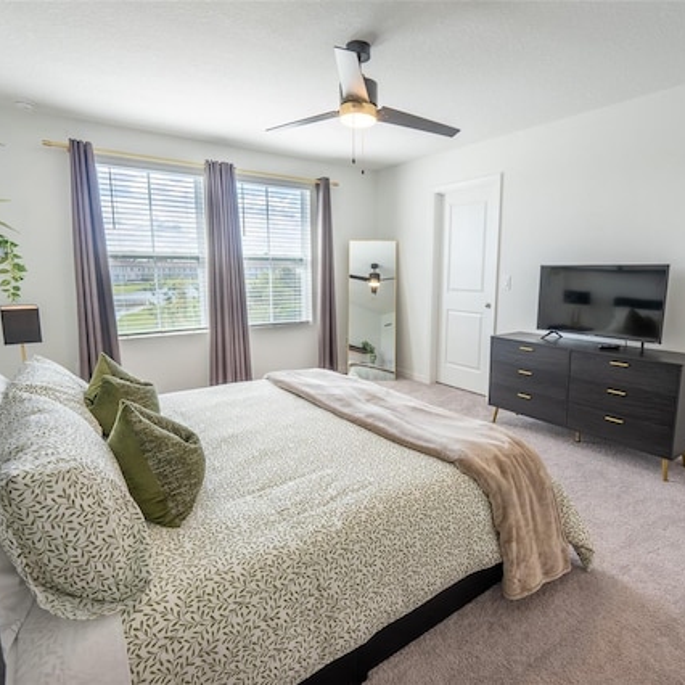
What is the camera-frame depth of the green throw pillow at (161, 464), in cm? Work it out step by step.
Opposite edges: (183, 424), (147, 521)
True size parallel to the image plane ≈ 31.1 cm
Size in the image = sqrt((183 - 147)^2 + (521 - 424)^2) = 103 px
Focal length ≈ 430 px
Distance from the camera = focal length * true size / size in the image = 430 * 31.1 / 103 = 129.8 cm
